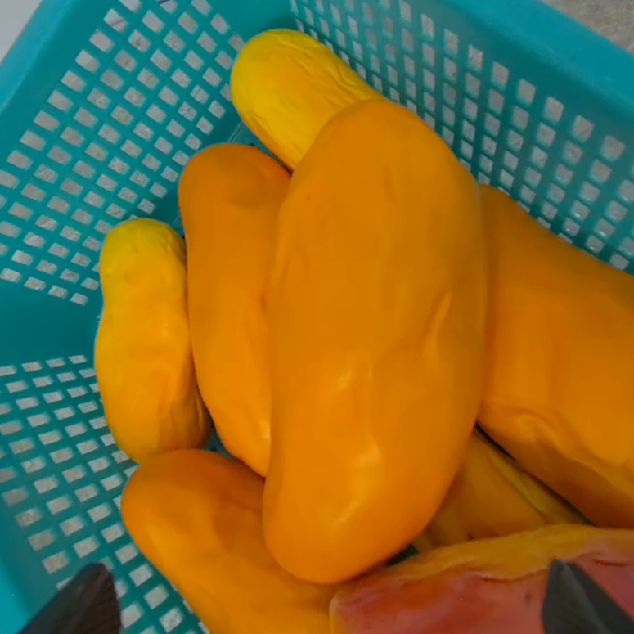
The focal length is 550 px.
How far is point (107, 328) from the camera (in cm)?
26.7
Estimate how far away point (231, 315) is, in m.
0.237
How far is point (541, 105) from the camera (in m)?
0.185
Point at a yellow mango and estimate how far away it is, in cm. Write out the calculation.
Location: (294, 84)
Endpoints: (250, 129), (332, 50)
Size in pixels = √((332 - 250)² + (129 - 50)²) = 114 px
Real size ≈ 5.1 cm
Depth = focal length × real size / size in pixels = 550 × 5.1 / 114 = 24.6 cm
